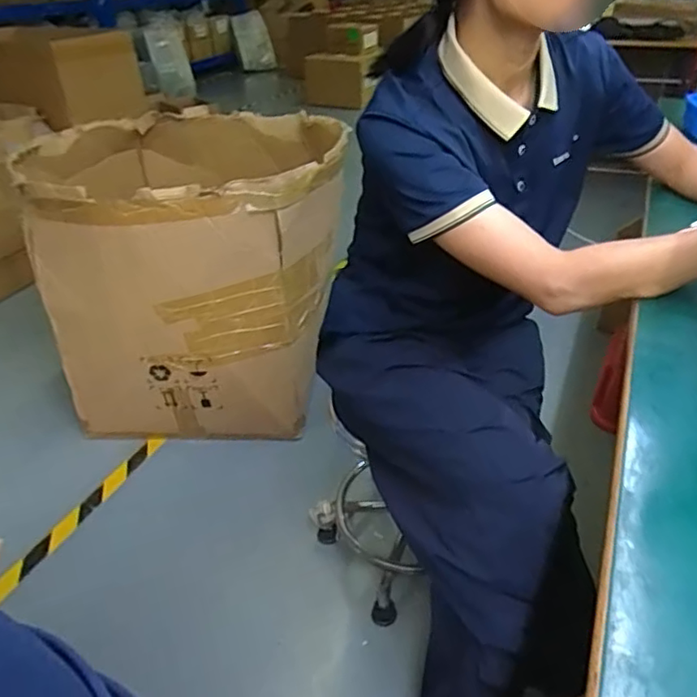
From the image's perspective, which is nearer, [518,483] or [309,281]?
[518,483]

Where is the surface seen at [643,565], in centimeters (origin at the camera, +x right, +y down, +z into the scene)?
(18.1, 13.3, 35.9)

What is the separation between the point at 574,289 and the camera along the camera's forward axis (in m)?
0.63

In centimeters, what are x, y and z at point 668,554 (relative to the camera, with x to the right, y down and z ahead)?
(19.9, 12.8, 36.2)

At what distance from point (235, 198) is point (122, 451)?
0.69 m

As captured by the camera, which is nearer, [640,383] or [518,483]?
[640,383]

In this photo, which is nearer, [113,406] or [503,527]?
[503,527]

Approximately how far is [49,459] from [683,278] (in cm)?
137.7

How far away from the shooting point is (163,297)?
4.063ft

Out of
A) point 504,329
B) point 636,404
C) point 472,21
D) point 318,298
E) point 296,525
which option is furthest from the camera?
point 318,298

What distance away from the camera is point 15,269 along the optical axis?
198.0 cm

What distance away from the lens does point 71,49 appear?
230.2cm

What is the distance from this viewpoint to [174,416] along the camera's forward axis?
4.733ft

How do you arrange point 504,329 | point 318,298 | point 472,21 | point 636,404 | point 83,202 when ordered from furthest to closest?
1. point 318,298
2. point 83,202
3. point 504,329
4. point 472,21
5. point 636,404

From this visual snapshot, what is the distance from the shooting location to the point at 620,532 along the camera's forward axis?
1.246ft

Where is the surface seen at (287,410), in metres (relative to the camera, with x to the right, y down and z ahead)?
(-0.141, 0.147, 1.424)

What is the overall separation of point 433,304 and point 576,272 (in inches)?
10.17

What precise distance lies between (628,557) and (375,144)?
50.5 cm

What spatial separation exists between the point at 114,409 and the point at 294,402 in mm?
422

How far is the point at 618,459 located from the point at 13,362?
176.6cm

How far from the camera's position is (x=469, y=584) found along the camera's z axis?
0.72 meters

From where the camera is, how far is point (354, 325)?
903 mm

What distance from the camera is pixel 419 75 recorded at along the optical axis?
0.68m
